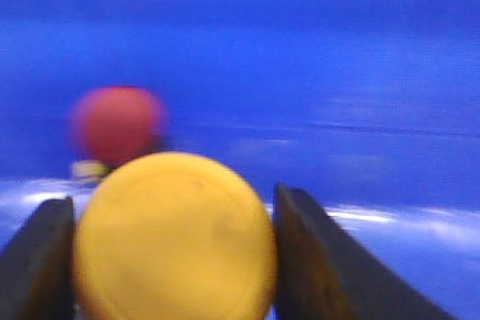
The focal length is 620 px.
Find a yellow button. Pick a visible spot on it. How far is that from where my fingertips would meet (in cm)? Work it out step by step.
Where the fingertips would meet: pixel (174, 239), depth ≈ 11.7 cm
Yellow button: pixel (175, 248), depth ≈ 10.5 cm
Ahead = object depth - fingertip depth = 10.5 - 11.7 = -1.2 cm
Right of the fingertips ≈ 0.0 cm
Down from the fingertips ≈ -0.2 cm
Straight-line distance = √(ahead² + right² + down²) = √((-1.2)² + 0.0² + (-0.2)²) = 1.2 cm
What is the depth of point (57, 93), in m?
0.330
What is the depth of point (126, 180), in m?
0.111
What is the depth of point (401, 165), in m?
0.311
